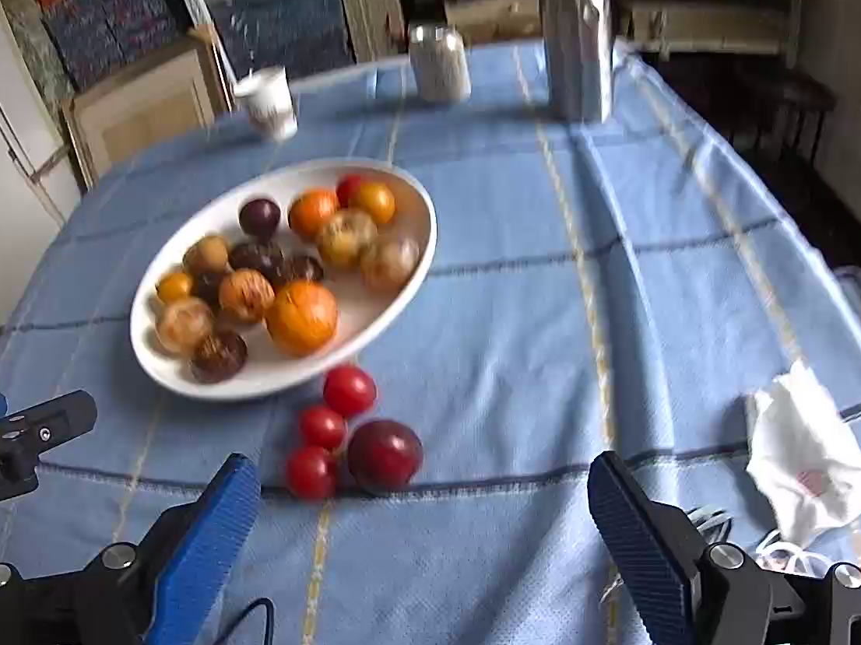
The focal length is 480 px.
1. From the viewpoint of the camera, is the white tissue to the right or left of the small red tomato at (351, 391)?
Right
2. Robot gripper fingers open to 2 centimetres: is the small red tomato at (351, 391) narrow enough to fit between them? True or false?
False
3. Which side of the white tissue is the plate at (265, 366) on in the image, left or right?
Left
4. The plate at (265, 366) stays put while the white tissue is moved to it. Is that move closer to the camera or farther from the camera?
Farther
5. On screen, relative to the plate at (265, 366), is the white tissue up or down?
Down
